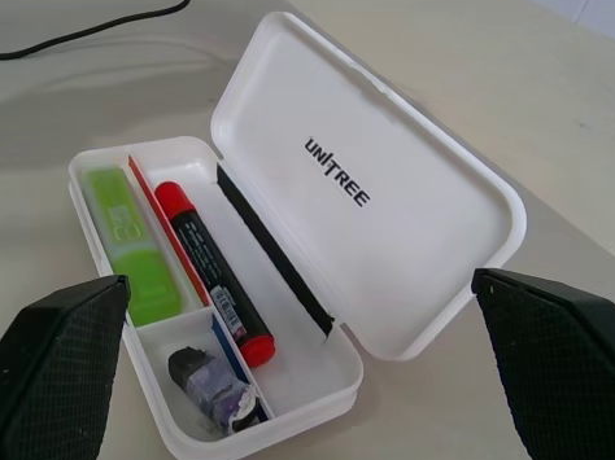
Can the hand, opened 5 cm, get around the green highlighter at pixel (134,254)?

yes

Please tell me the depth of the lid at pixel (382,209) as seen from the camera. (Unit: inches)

8.6 in

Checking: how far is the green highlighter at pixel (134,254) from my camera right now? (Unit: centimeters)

23.8 cm

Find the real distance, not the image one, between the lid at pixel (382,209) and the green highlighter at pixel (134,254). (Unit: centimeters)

11.4 cm

